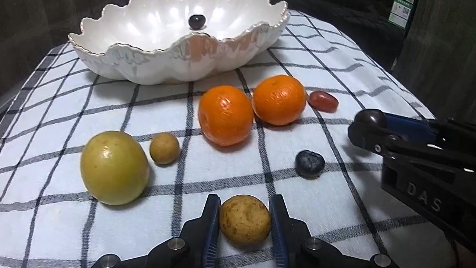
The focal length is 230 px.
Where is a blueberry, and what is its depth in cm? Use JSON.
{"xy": [310, 164], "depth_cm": 15.5}
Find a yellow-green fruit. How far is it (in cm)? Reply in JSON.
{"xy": [113, 164], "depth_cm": 11.5}
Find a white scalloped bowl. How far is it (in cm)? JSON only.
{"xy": [144, 41], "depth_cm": 30.8}
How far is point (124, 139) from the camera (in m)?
0.127
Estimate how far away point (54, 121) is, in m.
0.186
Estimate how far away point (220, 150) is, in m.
0.176
